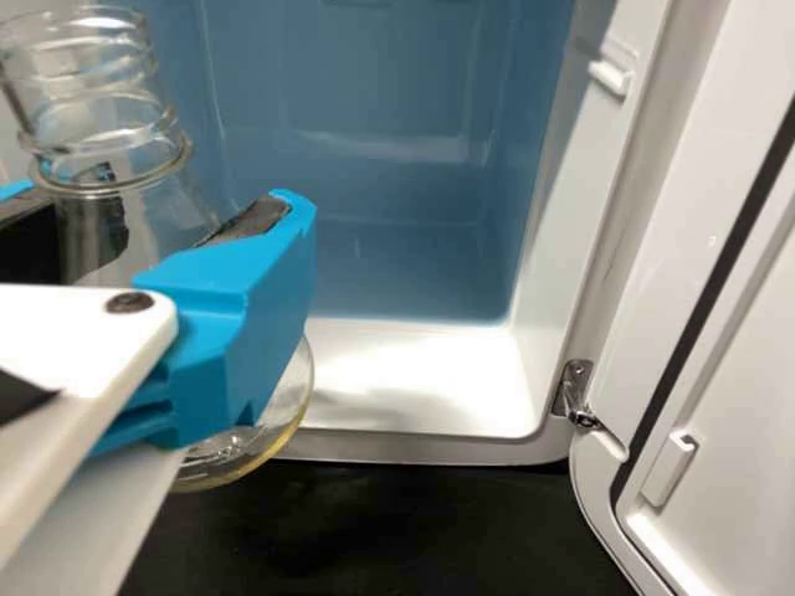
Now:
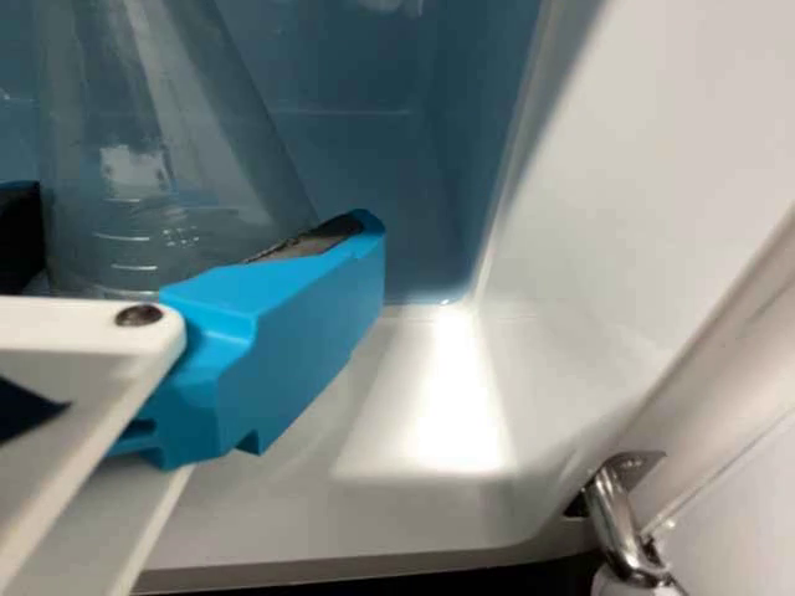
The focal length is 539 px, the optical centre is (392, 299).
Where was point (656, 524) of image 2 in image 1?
[589, 396]
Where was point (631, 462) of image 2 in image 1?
[579, 370]
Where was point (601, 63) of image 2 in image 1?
[555, 193]
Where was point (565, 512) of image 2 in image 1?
[552, 410]
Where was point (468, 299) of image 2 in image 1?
[507, 323]
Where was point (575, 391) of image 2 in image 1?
[551, 337]
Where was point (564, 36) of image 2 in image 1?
[544, 183]
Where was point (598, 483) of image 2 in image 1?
[563, 383]
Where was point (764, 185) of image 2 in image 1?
[591, 228]
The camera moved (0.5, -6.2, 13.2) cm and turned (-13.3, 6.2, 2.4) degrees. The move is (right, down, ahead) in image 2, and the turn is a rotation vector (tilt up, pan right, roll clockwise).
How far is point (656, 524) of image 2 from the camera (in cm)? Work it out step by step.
In image 1: (589, 396)
Lens distortion: small
Corrected for the turn = (589, 396) rotated by (13.3, -6.2, -2.4) degrees = (524, 262)
Disparity in y = 262 - 524 = -262 px
Pixels from centre = 262 - 299 = -37 px
Depth = (focal length · move down - pixels from centre · move ahead) / disparity = (539 · (-6.2) - (-37) · 13.2) / (-262) = (-3341.8 - (-488.4)) / (-262) = -2853.4 / (-262) = 10.9 cm
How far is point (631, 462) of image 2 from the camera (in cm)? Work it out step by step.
In image 1: (579, 370)
Lens distortion: small
Corrected for the turn = (579, 370) rotated by (13.3, -6.2, -2.4) degrees = (515, 238)
Disparity in y = 238 - 462 = -224 px
Pixels from centre = 238 - 299 = -61 px
Depth = (focal length · move down - pixels from centre · move ahead) / disparity = (539 · (-6.2) - (-61) · 13.2) / (-224) = (-3341.8 - (-805.2)) / (-224) = -2536.6 / (-224) = 11.3 cm
